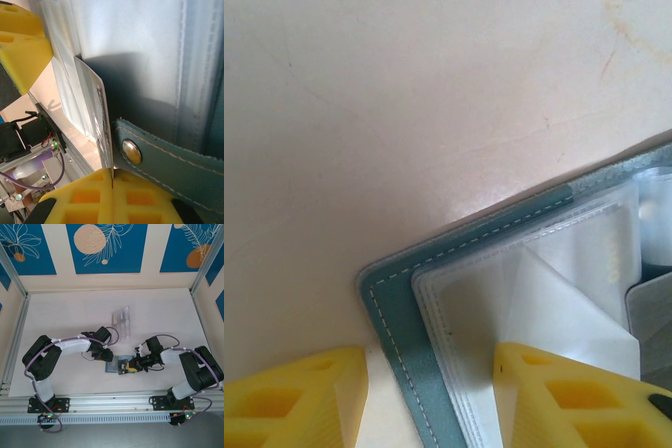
Q: Figure out whether the bare desk at (308, 140) or the point at (482, 416) is nearer the camera.
A: The bare desk at (308, 140).
Q: Figure out whether the card holder at (396, 322) or the point at (228, 202) is nearer the camera.
A: The point at (228, 202).
Q: Figure out whether the point at (274, 254) or the point at (669, 282) is nearer the camera.
A: The point at (274, 254).
Q: Which is closer to the camera if you compare the point at (553, 244) and the point at (568, 383)?
A: The point at (568, 383).
Q: How far away does the point at (434, 294) sit from the point where this was shot?
A: Approx. 87 millimeters.
